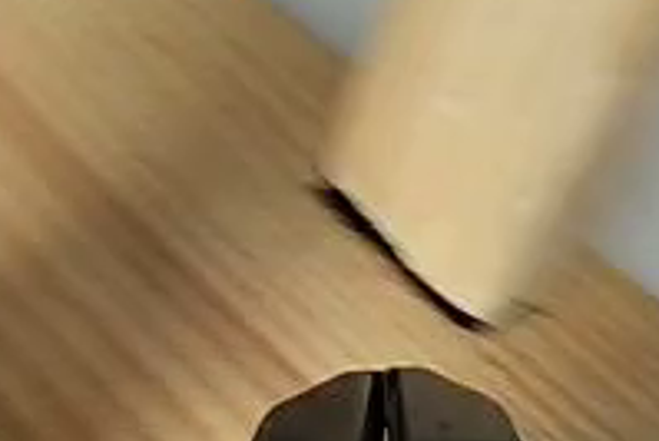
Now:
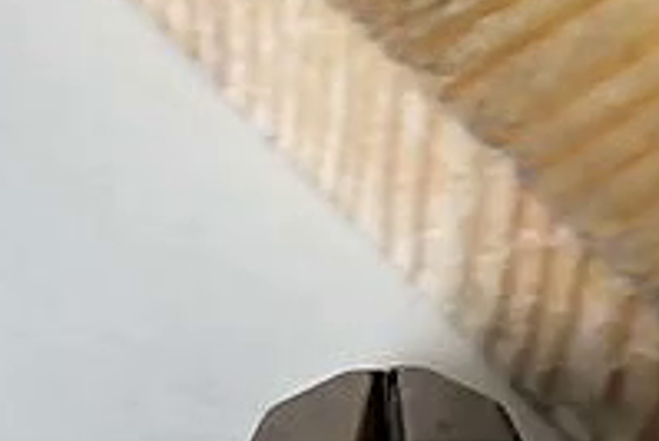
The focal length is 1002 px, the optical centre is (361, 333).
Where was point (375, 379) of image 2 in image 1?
on the gripper
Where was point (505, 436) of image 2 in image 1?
on the gripper
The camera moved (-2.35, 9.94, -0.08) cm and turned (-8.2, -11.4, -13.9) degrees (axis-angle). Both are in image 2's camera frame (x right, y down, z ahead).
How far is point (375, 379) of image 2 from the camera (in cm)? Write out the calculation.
In image 1: it moves with the camera, so can't triangulate
Depth by eye ≈ 8.8 cm
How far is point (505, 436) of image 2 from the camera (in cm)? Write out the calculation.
In image 1: it moves with the camera, so can't triangulate
Depth by eye ≈ 7.7 cm
